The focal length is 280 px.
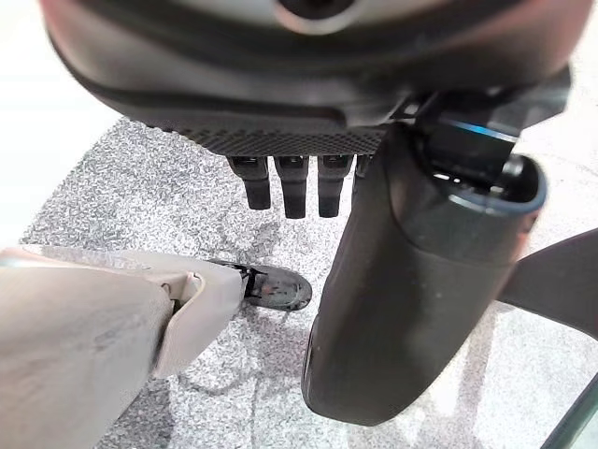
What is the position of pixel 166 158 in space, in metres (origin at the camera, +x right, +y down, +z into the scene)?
(-0.249, -0.133, 0.487)

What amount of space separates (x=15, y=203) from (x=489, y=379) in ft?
2.79

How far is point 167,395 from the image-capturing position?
41.8 centimetres

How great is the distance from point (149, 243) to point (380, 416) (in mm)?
463

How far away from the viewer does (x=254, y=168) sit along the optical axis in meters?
0.13

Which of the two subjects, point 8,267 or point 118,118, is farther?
point 118,118

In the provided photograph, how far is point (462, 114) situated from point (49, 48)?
743 mm

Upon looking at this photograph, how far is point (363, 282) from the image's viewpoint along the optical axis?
6.3 centimetres

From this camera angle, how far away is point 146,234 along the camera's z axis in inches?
17.93

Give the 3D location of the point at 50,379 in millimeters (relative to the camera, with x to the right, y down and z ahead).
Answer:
(-78, 43, 84)

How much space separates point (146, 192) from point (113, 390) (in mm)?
427

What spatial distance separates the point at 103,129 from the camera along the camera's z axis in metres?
0.48

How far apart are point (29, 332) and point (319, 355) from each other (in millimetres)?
83

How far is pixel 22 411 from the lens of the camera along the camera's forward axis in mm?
74

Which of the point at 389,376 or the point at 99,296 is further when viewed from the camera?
the point at 99,296

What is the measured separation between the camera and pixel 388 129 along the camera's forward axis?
2.48 inches

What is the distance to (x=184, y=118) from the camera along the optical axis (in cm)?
6.0

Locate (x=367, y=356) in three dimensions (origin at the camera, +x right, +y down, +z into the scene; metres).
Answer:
(0.014, 0.031, 0.072)

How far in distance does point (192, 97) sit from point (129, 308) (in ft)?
0.35

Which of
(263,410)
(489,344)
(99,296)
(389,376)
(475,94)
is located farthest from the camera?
(489,344)

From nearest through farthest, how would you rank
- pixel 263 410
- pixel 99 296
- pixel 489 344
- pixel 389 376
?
pixel 389 376 < pixel 99 296 < pixel 263 410 < pixel 489 344

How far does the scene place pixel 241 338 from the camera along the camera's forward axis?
0.45 m

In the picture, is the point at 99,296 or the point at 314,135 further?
the point at 99,296
